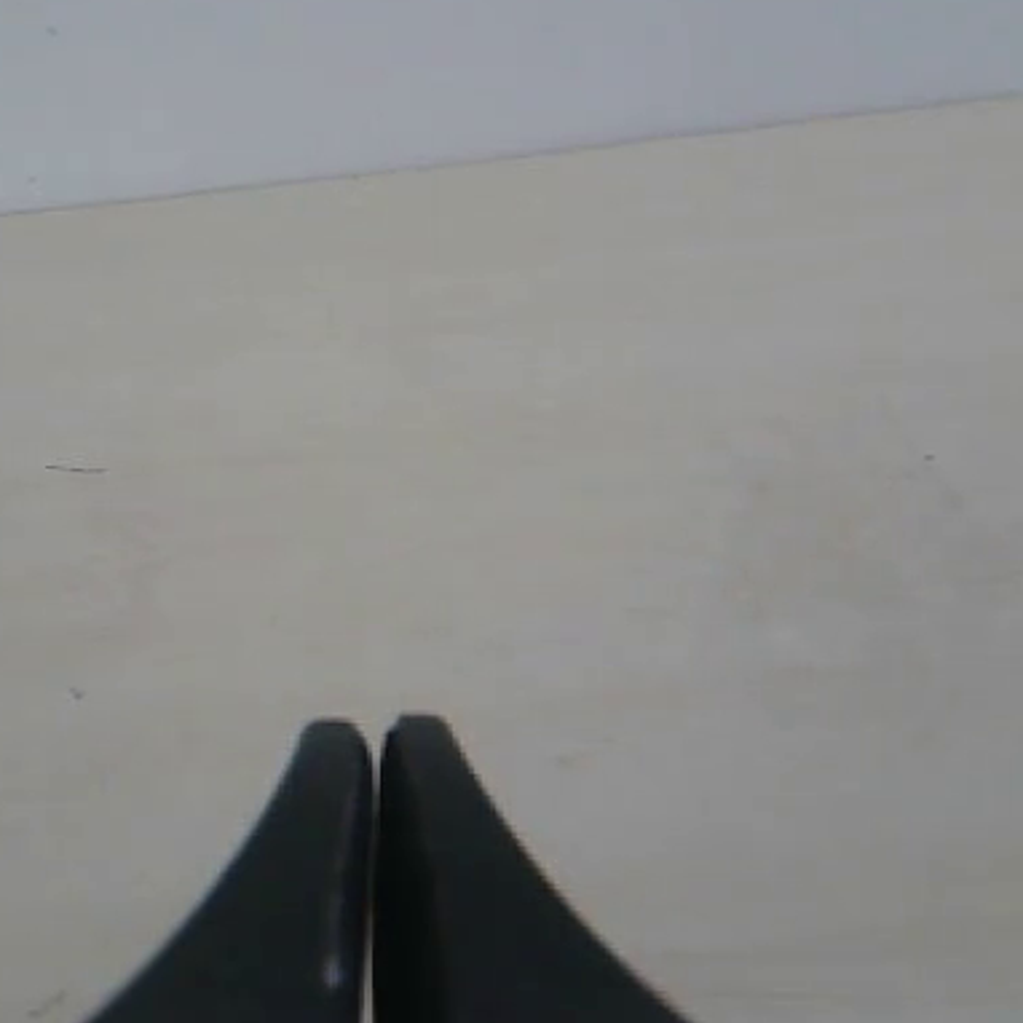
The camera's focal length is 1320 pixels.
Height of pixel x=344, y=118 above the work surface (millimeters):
29
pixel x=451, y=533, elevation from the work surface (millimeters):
0
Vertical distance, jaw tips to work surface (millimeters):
169
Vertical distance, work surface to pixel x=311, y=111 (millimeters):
34
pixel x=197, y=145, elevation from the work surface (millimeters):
24
